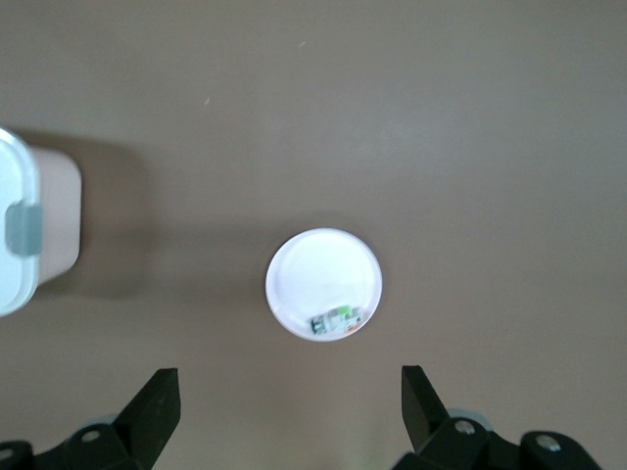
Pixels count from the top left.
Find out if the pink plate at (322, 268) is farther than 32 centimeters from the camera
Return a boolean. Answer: True
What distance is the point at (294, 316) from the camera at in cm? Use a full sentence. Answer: Looking through the camera, the point at (294, 316) is about 62.7 centimeters away.
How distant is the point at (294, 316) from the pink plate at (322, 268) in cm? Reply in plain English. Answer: Straight-line distance, the pink plate at (322, 268) to the point at (294, 316): 9.3 centimeters.
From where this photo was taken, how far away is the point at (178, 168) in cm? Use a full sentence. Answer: The camera is separated from the point at (178, 168) by 59.5 centimeters.
